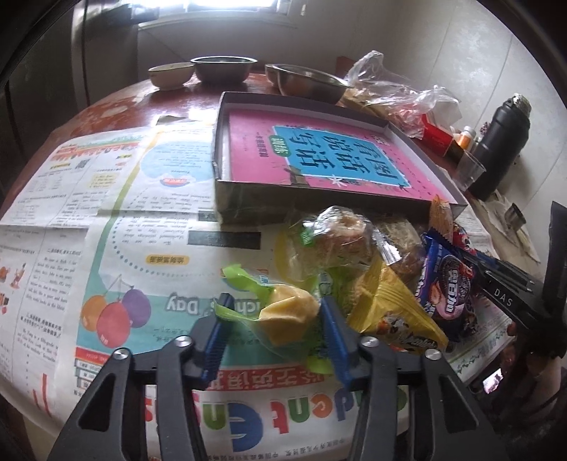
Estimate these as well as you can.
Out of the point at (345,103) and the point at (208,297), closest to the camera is the point at (208,297).
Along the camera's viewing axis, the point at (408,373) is 0.061 m out.
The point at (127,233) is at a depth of 0.137 m.
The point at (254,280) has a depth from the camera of 0.129 m.
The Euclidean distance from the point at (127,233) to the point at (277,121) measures 0.244 m.
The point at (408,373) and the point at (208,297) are 0.114 m apart.
